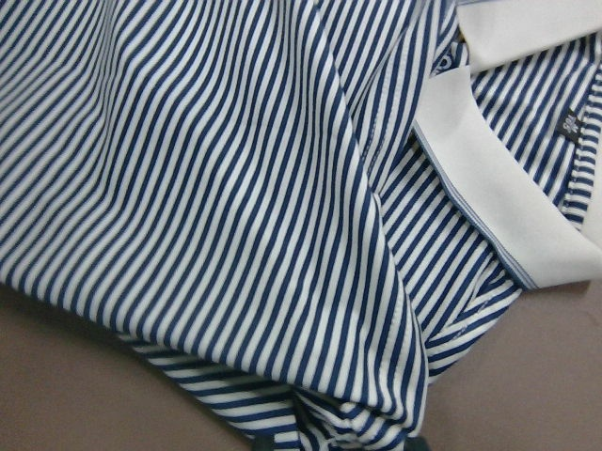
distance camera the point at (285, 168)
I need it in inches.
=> roughly 8.3 in
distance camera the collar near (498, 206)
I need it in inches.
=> roughly 8.3 in
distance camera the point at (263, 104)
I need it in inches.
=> roughly 8.6 in
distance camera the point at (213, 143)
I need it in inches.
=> roughly 8.3 in
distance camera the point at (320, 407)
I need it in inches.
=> roughly 7.0 in
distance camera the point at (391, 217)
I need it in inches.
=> roughly 8.6 in
